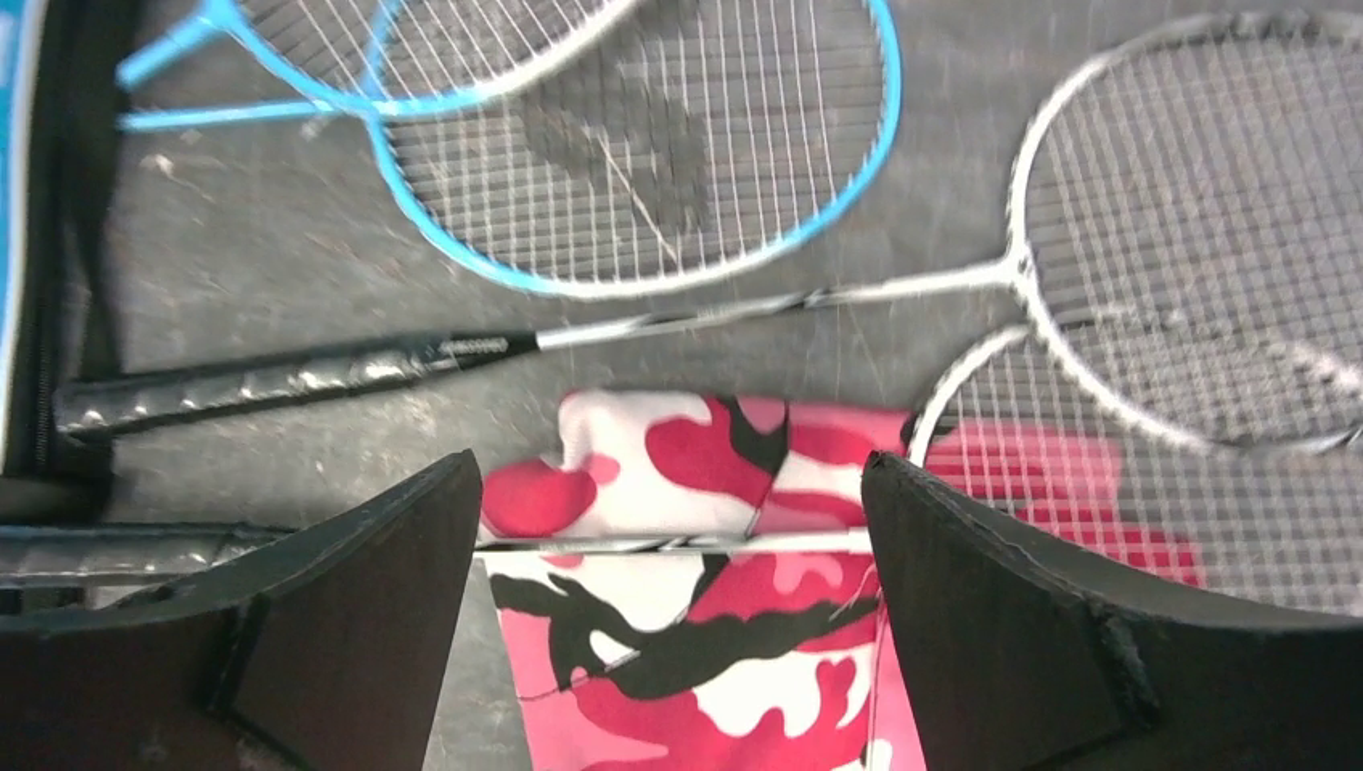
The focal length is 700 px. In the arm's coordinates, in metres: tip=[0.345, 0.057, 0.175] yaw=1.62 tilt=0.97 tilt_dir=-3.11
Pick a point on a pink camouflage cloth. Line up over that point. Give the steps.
Pink camouflage cloth: at (708, 662)
Where the gripper would land: (668, 454)
Offset right in the image ≈ 0.016 m
Offset up in the image ≈ -0.086 m
Image right, in the arm's axes = (cos(yaw), sin(yaw)) = (cos(1.62), sin(1.62)) = (-0.049, 0.999)
Image up, in the arm's axes = (-sin(yaw), cos(yaw)) = (-0.999, -0.049)
Move = offset right · image right + offset up · image up = 0.016 · (-0.049, 0.999) + (-0.086) · (-0.999, -0.049) = (0.085, 0.020) m
New position = tip + move = (0.345, 0.057) + (0.085, 0.020) = (0.430, 0.077) m
Distance to move = √(0.085² + 0.020²) = 0.087 m
Lined up before moving (within 0.02 m)? 0.087 ≥ 0.02, so no
